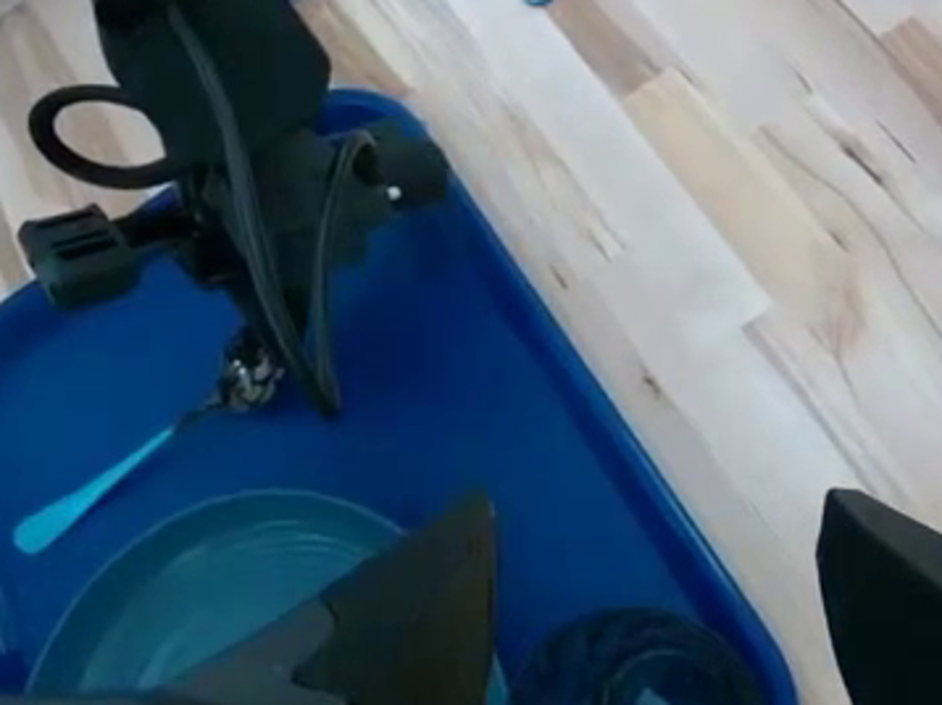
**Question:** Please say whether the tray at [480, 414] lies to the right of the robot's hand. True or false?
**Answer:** False.

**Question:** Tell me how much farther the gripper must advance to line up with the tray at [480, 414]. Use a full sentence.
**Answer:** Measured along the approach axis, the fingertips are short of the tray at [480, 414] by 314 millimeters.

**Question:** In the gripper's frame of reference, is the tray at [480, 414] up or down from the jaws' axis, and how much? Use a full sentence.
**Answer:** The TCP, moving up or down in the tool frame to center on the tray at [480, 414], needs to go 112 millimeters down.

